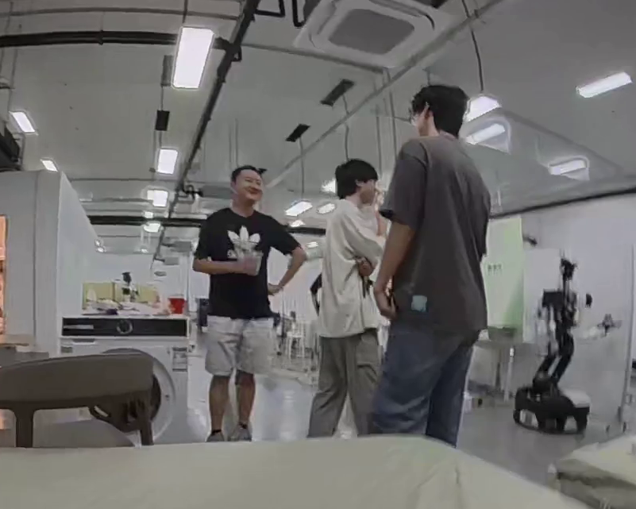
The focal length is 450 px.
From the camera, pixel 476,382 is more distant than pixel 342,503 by 18 feet.
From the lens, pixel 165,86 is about 27 feet away.
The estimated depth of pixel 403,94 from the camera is 26 feet.
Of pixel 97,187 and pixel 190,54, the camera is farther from pixel 97,187.
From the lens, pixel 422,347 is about 5 feet away.
